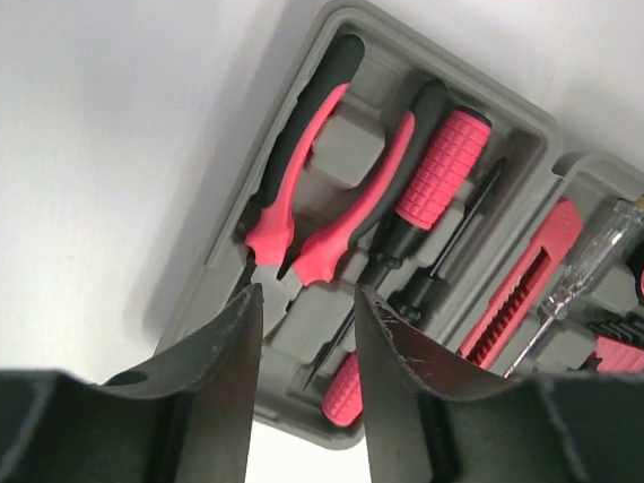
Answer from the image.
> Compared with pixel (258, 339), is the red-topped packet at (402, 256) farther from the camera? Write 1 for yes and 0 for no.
Not found
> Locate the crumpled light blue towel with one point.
Not in the image
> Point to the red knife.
(527, 277)
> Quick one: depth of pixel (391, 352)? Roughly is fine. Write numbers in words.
Nine centimetres
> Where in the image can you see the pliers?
(299, 156)
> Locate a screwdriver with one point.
(432, 181)
